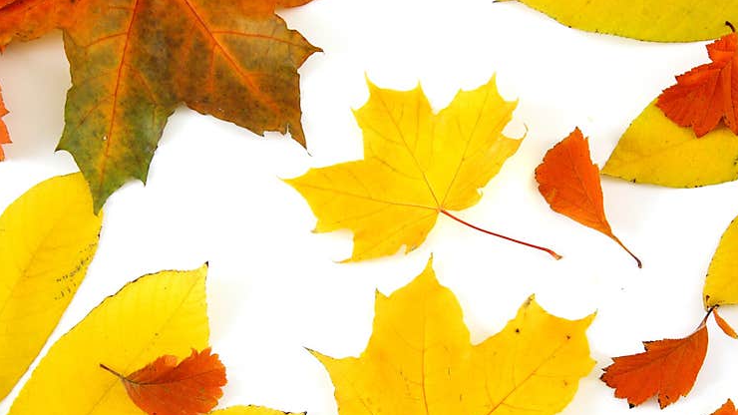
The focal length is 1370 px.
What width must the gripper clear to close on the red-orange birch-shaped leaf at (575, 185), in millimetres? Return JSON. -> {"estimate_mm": 21}
